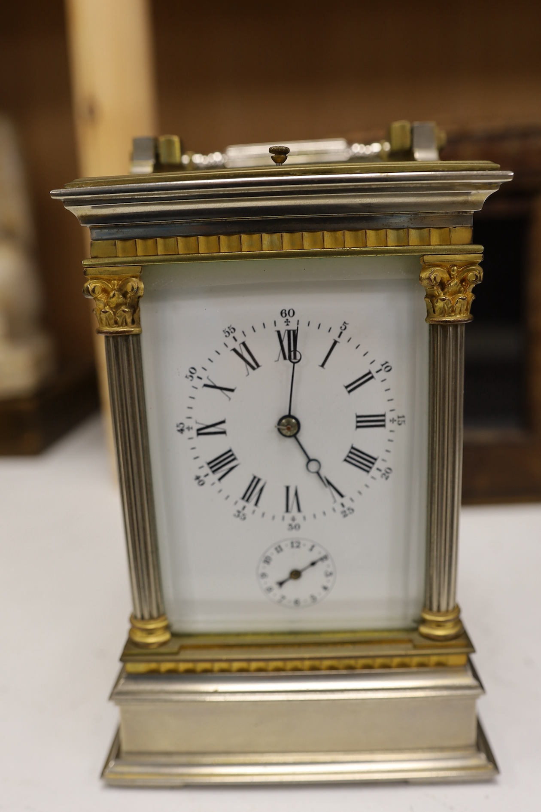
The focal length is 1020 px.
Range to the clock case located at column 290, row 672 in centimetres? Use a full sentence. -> From the viewpoint of this photo, the clock case located at column 290, row 672 is 27.5 centimetres away.
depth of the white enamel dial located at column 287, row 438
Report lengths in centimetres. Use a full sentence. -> The white enamel dial located at column 287, row 438 lies at roughly 26.9 centimetres from the camera.
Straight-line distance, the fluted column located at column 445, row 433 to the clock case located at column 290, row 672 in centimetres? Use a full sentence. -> The fluted column located at column 445, row 433 and the clock case located at column 290, row 672 are 7.6 centimetres apart.
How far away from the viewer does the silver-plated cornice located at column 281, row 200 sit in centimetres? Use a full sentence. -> Seen from the camera, the silver-plated cornice located at column 281, row 200 lies at a depth of 24.8 centimetres.
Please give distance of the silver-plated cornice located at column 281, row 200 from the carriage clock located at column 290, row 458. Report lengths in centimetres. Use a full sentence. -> The distance separating the silver-plated cornice located at column 281, row 200 and the carriage clock located at column 290, row 458 is roughly 6.7 centimetres.
